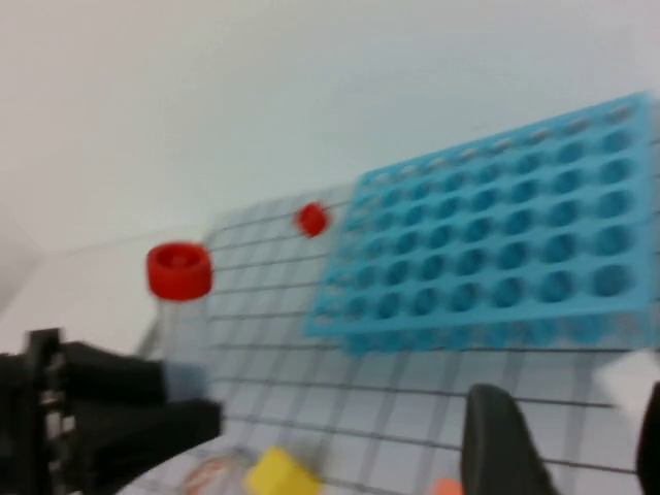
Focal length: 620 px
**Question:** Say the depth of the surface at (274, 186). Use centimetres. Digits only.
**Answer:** 77.3

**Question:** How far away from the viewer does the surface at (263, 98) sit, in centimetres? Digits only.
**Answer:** 65.7

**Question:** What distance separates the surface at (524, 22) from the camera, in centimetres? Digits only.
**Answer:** 47.8

